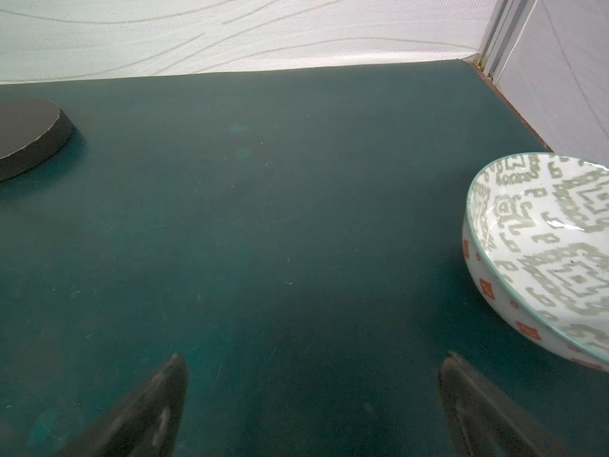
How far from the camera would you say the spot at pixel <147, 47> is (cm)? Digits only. 37.9
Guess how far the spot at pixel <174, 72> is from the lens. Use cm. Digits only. 39.9
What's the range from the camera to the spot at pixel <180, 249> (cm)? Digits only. 20.1
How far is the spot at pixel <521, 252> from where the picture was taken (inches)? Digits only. 6.8
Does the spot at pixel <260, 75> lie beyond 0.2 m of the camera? Yes.
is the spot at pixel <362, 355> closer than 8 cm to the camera No.
